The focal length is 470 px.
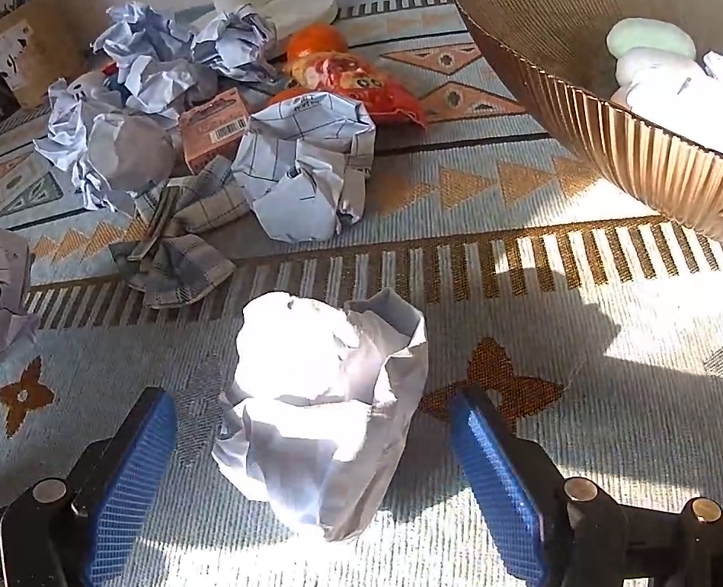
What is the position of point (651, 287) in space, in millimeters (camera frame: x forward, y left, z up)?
(150, -107, 1)

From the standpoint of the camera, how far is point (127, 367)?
0.175m

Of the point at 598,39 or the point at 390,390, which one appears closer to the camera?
the point at 390,390

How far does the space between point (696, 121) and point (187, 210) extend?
0.222 m

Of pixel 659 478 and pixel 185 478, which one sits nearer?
pixel 659 478

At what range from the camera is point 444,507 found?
0.410ft

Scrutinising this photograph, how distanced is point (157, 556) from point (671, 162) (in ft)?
0.628

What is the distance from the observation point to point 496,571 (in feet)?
0.363

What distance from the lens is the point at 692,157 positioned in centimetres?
9.0

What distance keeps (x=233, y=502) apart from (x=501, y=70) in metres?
0.171

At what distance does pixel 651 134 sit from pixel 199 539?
6.84 inches

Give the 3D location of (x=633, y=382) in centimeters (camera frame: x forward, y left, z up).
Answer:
(13.2, -8.9, -2.9)

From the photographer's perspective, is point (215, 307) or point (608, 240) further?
point (215, 307)

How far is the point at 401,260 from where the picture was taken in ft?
0.591

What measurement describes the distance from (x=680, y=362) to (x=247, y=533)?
0.151 meters

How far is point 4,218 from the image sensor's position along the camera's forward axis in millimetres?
278

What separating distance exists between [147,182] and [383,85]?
0.129 metres

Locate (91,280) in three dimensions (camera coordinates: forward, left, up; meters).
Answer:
(0.212, 0.138, 0.006)

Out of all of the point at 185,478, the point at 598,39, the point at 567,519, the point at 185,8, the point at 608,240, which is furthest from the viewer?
the point at 185,8

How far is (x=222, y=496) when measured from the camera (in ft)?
0.452

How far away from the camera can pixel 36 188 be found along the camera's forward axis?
0.950ft

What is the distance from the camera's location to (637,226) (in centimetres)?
16.6

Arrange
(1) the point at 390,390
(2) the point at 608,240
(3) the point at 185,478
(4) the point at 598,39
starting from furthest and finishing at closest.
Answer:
(4) the point at 598,39 → (2) the point at 608,240 → (3) the point at 185,478 → (1) the point at 390,390
